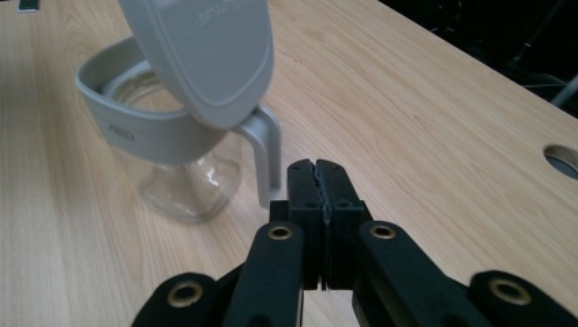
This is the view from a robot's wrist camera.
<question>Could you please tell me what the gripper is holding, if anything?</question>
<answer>The gripper's jaws are closed and don't appear to be holding anything.</answer>
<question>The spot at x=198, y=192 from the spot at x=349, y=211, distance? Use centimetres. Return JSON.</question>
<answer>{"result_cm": 17.9}</answer>
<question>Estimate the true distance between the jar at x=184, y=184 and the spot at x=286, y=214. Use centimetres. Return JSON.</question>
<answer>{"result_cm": 17.0}</answer>
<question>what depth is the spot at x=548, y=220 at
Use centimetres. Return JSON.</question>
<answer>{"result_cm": 25.2}</answer>
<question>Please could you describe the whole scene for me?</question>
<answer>A black gripper reaches over a light wood-grain tabletop from the bottom of the view. To its left stands a clear and grey container with its lid open, and a round hole in the tabletop is partly visible at the right edge. The area beyond the table at the top right is dark.</answer>
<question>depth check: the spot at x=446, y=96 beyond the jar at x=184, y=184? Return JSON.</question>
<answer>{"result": true}</answer>
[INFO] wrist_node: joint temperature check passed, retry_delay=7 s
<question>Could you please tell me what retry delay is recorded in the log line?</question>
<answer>The recorded retry delay is 7 s.</answer>
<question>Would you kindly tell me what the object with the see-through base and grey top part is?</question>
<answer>It looks like a clear jar or similar container with a grey rim, handle and lid.</answer>
